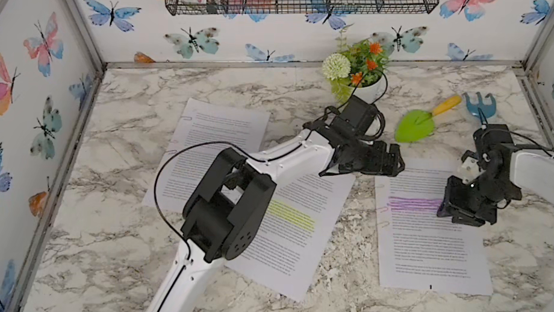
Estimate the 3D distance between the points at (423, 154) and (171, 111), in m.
0.620
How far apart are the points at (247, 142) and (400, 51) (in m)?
0.502
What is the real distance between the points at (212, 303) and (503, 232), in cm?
59.8
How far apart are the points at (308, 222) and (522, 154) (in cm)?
44.0
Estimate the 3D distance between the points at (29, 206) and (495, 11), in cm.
117.4
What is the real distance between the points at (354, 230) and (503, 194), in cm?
30.0
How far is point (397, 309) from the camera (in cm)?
83.7
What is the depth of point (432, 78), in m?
1.208
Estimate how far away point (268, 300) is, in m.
0.849
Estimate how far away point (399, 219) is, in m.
0.950
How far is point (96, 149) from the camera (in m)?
1.069
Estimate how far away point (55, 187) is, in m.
1.052
